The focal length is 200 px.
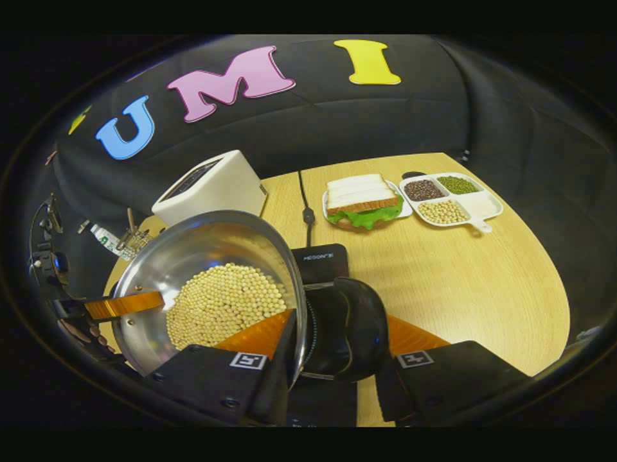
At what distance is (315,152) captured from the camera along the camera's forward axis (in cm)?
59.1

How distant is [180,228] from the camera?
0.682 feet

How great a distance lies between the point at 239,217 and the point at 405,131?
2.019ft

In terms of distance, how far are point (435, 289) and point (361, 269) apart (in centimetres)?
9.4

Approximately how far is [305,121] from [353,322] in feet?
1.966

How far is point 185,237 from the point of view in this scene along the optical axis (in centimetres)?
21.5

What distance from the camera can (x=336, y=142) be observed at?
0.559 m

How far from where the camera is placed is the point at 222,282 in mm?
211

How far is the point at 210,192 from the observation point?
0.838 feet

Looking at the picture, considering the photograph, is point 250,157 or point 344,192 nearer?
point 344,192

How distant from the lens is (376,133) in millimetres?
518

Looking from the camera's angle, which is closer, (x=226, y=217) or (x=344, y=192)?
(x=226, y=217)

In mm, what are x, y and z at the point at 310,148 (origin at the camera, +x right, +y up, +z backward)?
(0, 307, -580)

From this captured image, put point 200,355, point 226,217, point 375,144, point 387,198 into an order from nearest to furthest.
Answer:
point 200,355 < point 226,217 < point 387,198 < point 375,144

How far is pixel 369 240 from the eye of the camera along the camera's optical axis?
0.251 meters

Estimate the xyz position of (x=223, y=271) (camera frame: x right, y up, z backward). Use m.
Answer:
(-0.109, -0.055, -0.223)

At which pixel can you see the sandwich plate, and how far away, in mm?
[363,199], 265 mm

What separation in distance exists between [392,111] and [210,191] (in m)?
0.572

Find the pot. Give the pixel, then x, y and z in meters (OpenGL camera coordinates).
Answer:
(206,256), at (-0.137, -0.036, -0.231)

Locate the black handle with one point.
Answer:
[347, 328]
